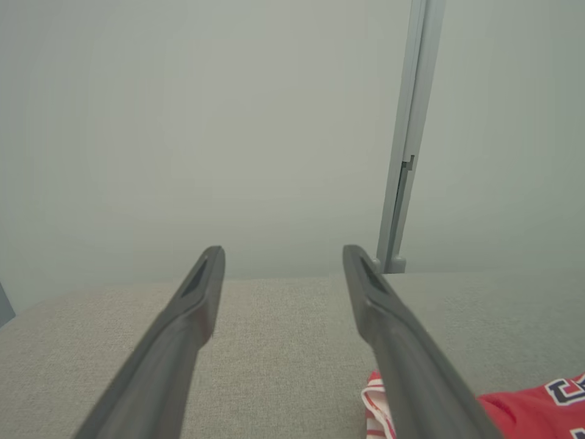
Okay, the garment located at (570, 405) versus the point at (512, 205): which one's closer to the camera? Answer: Pretty sure it's the garment located at (570, 405).
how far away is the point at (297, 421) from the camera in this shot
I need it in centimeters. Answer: 24 centimeters from the camera.
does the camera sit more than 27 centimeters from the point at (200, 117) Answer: yes
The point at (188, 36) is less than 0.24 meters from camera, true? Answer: no
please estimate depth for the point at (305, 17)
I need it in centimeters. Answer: It's 58 centimeters away.
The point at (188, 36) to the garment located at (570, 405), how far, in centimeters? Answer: 73 centimeters
